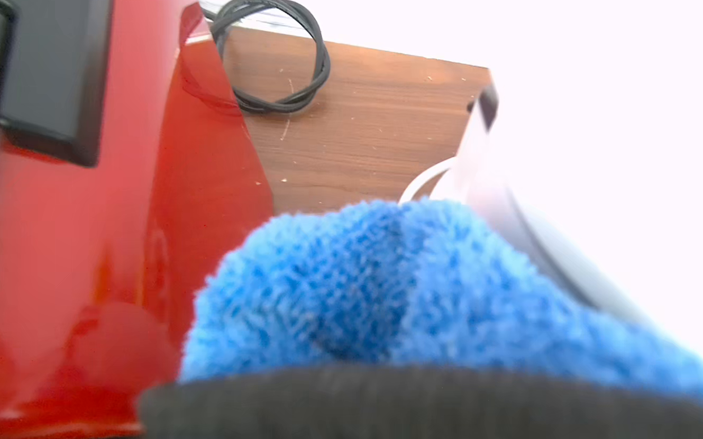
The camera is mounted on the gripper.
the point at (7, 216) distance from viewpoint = 82 mm.
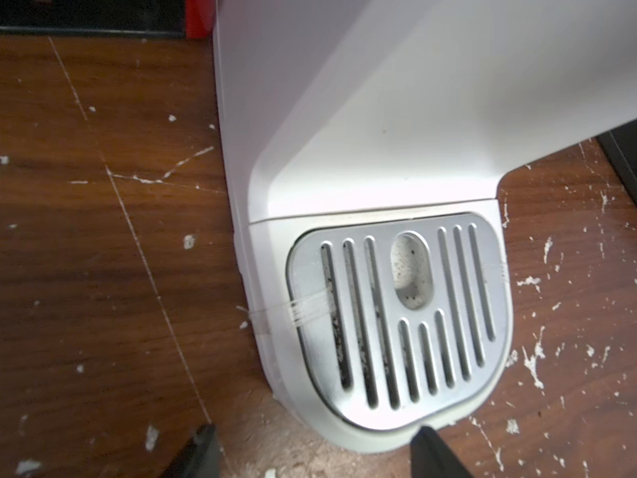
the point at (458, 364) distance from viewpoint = 142 mm.
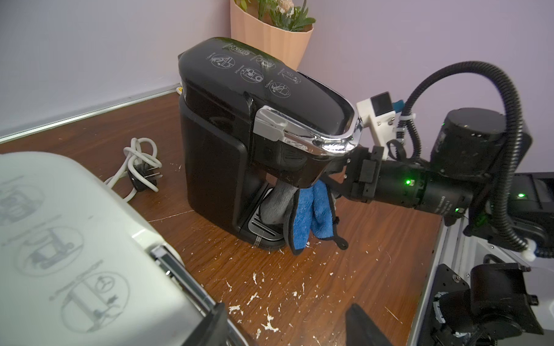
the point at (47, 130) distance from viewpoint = 395 mm.
